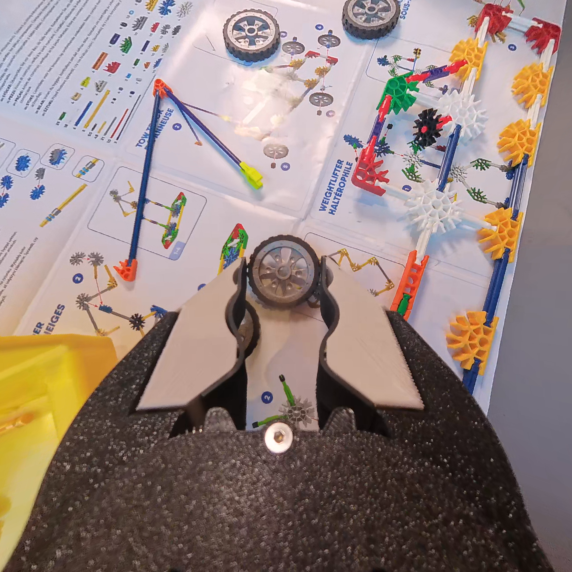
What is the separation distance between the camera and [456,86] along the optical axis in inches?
7.42

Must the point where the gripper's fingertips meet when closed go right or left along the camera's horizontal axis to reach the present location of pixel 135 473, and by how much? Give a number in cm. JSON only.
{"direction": "left", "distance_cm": 2.9}

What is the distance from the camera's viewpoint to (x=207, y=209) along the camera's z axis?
0.168 metres

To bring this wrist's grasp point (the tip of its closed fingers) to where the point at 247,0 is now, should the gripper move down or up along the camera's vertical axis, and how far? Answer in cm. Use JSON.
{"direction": "up", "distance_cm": 22.9}

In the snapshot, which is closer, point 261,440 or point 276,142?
point 261,440

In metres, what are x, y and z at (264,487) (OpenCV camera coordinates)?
(-0.004, 0.038, 0.045)

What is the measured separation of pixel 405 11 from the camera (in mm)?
202

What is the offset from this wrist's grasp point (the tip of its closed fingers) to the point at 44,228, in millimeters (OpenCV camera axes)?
(-164, -25, 11)

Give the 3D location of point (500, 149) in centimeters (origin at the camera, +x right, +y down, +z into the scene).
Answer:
(15.9, -10.2, 17.8)

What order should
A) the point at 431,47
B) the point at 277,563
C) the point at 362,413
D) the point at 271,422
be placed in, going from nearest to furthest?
the point at 277,563
the point at 362,413
the point at 271,422
the point at 431,47

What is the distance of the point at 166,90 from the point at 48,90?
0.313 feet

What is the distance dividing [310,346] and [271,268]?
5.4 centimetres

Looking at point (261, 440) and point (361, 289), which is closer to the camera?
point (261, 440)

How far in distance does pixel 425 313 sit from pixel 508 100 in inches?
7.24

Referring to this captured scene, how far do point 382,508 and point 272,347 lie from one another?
0.110 m

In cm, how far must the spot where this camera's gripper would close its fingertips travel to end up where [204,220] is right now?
6.6

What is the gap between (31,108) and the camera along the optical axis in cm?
18.2

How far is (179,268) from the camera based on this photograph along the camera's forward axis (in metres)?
0.160

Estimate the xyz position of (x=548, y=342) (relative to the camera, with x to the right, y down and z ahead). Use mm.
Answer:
(166, 35, 151)

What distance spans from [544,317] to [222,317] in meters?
0.201

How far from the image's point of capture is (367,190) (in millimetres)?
159

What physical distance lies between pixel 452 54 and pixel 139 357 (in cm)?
28.0

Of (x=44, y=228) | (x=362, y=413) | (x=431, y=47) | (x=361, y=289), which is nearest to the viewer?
(x=362, y=413)

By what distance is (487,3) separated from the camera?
192mm

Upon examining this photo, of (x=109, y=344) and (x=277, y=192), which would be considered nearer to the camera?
(x=109, y=344)

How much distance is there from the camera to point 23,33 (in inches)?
7.66

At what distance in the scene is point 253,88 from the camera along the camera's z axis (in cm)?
18.9
